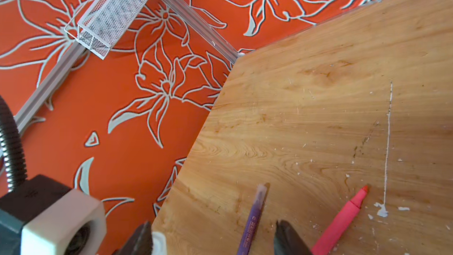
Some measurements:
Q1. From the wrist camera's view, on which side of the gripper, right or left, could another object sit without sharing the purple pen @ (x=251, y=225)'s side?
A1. left

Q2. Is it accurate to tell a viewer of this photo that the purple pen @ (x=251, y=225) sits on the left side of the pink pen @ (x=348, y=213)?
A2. yes

